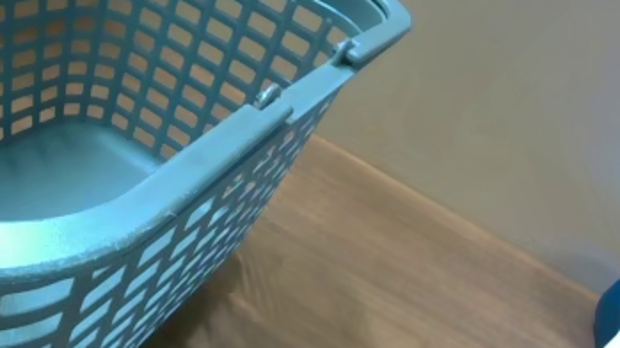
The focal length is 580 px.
Point x=453, y=22 is at a depth of 736 mm.
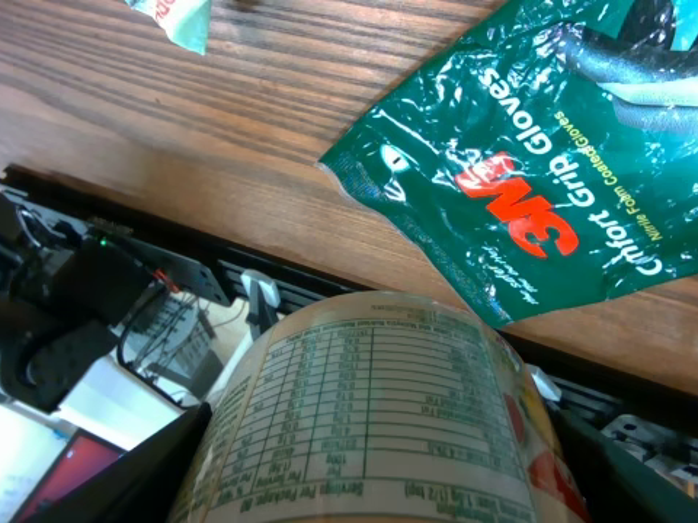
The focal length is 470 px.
Point x=298, y=119 is at a depth of 235 mm.
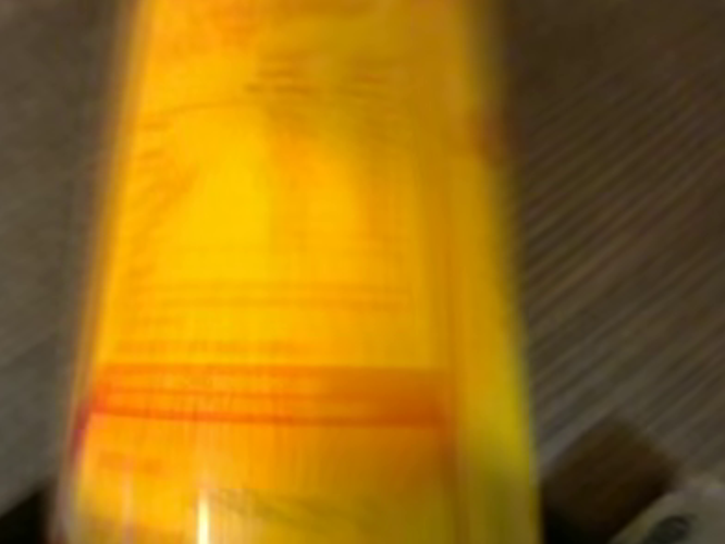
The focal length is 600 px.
Point x=592, y=165 is at a depth of 141 mm.
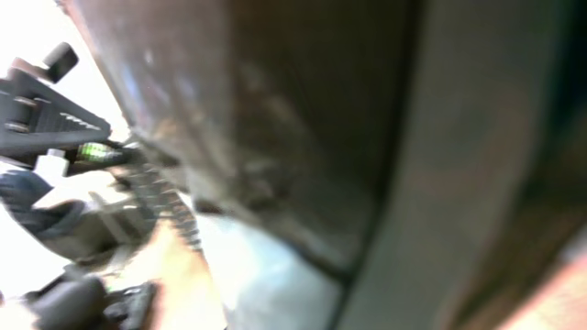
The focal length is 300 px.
Point x=21, y=120 is at a depth of 236 mm.
